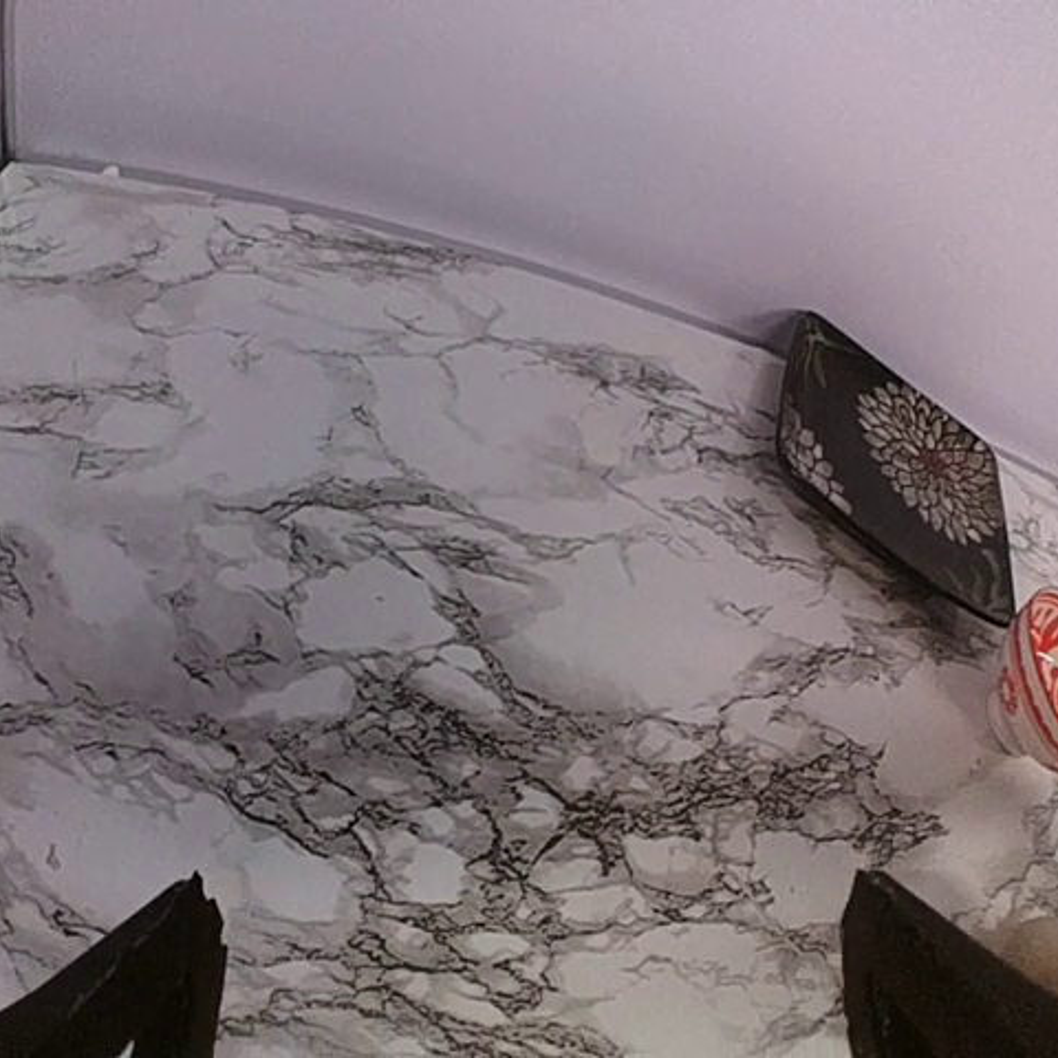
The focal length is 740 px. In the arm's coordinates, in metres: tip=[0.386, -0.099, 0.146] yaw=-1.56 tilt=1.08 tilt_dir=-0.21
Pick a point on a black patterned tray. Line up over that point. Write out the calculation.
Black patterned tray: pixel (878, 457)
Going straight down, the gripper lands at: (363, 963)
Offset right in the picture ≈ 0.298 m
Offset up in the picture ≈ 0.289 m
Picture right, in the arm's axes = (cos(yaw), sin(yaw)) = (cos(-1.56), sin(-1.56)) = (0.011, -1.000)
Picture up, in the arm's axes = (-sin(yaw), cos(yaw)) = (1.000, 0.011)
Move = offset right · picture right + offset up · picture up = 0.298 · (0.011, -1.000) + 0.289 · (1.000, 0.011) = (0.292, -0.295) m
Goal = tip + move = (0.386, -0.099) + (0.292, -0.295) = (0.678, -0.394) m
Length of the move = √(0.292² + (-0.295)²) = 0.415 m
Lined up to begin with (within 0.02 m)? 0.415 ≥ 0.02, so no
